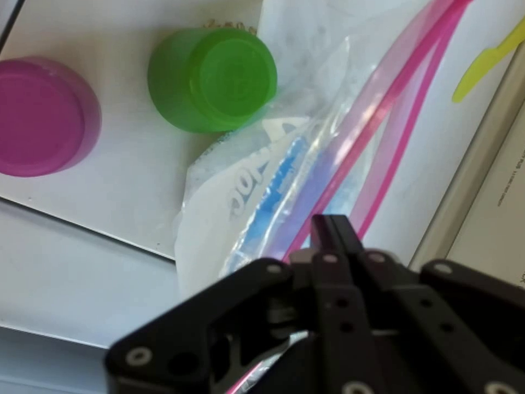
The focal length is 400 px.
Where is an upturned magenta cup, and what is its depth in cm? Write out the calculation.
Location: (28, 118)
Opposite edges: (17, 58), (37, 176)
Span in pixels = sqrt((37 - 17)^2 + (176 - 58)^2) = 120 px
Actual span ≈ 5.7 cm
Depth = focal length * actual span / span in pixels = 400 * 5.7 / 120 = 19.0 cm
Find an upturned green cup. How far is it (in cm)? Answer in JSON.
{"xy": [229, 79], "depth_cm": 22.9}
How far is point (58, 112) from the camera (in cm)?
20.1
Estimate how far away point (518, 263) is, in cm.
42.1
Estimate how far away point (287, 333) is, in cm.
12.5
